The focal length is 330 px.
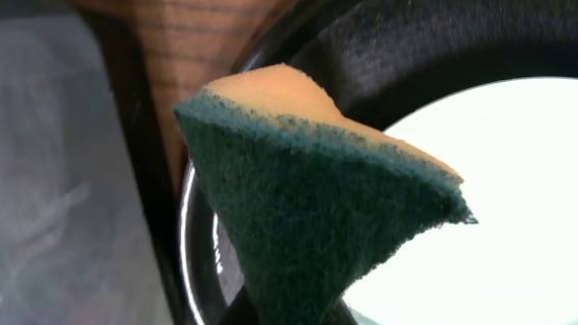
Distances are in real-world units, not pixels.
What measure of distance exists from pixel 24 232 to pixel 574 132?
31.5 centimetres

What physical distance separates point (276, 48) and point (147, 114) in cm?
7.6

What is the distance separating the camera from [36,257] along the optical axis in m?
0.217

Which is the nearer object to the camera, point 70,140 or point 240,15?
point 240,15

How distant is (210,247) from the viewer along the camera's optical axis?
18.4cm

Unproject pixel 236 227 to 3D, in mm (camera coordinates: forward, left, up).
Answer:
(68, 11, -13)

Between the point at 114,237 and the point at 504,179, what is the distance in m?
0.224

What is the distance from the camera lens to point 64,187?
0.632 ft

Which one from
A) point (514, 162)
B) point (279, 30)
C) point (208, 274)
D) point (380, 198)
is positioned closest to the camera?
point (380, 198)

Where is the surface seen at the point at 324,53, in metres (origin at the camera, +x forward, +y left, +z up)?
(0.147, -0.016, 0.049)

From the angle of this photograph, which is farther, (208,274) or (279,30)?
(208,274)

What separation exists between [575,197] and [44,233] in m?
0.306

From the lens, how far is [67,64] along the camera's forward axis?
0.535 ft

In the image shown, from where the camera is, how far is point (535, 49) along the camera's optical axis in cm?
14.0

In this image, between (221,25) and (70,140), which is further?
(70,140)

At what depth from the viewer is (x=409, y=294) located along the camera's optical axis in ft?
0.648

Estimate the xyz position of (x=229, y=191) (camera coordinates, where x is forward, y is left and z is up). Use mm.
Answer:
(67, 12, -6)

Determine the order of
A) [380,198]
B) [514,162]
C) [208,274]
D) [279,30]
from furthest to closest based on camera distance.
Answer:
[208,274]
[514,162]
[279,30]
[380,198]

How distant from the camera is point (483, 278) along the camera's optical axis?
7.44 inches

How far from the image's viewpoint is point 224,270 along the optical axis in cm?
19.1

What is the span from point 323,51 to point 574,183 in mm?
141

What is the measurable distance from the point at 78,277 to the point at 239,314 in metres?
0.211

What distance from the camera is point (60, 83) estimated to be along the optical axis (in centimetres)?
16.7
